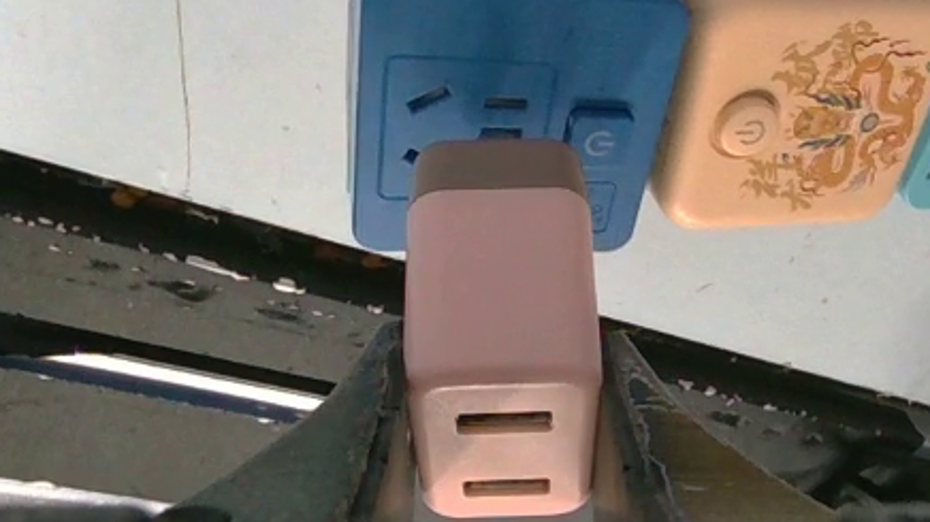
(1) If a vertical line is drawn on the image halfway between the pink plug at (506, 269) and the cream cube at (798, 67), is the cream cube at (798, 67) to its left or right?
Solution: right
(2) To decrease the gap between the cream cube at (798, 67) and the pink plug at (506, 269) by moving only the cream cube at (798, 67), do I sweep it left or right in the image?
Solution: left
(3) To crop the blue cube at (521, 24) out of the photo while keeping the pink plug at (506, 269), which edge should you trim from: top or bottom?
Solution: top
